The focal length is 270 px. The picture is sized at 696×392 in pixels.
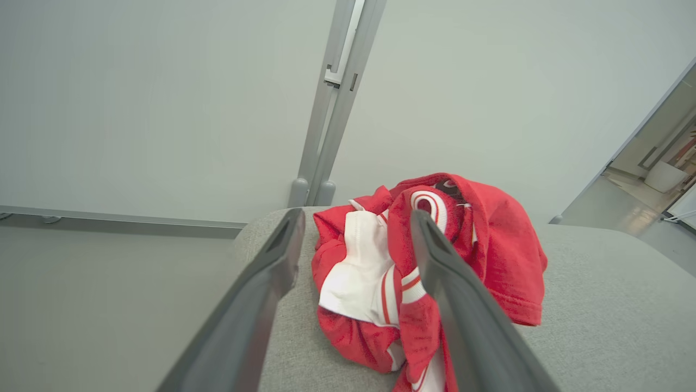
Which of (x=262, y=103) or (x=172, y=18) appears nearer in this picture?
(x=172, y=18)

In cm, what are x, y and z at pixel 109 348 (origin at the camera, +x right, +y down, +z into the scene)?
(-42.1, 27.1, 44.9)

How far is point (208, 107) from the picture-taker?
512 mm

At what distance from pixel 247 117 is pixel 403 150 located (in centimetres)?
37.5

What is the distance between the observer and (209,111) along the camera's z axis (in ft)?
1.697

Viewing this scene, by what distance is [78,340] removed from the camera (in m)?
0.441

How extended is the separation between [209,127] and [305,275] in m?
0.409

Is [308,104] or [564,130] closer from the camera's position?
[308,104]

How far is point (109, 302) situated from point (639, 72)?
1.411 meters

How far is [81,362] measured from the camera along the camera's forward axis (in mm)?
419

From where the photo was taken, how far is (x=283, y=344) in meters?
0.228

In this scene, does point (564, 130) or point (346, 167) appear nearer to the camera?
point (346, 167)

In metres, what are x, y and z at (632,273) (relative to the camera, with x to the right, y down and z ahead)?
(0.555, 0.151, 0.491)

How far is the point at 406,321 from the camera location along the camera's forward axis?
18.6 cm

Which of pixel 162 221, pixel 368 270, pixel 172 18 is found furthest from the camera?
pixel 162 221

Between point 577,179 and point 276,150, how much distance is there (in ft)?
3.340

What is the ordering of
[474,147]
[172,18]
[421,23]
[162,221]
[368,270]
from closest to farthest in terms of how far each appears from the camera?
[368,270] < [172,18] < [421,23] < [162,221] < [474,147]

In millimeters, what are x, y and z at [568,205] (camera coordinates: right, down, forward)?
(848, 40, 998)

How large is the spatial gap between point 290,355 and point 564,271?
443 mm

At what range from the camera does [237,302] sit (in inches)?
2.68

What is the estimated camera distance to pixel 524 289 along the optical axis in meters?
0.179

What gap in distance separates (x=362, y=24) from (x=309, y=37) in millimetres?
104

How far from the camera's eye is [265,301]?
0.073 m
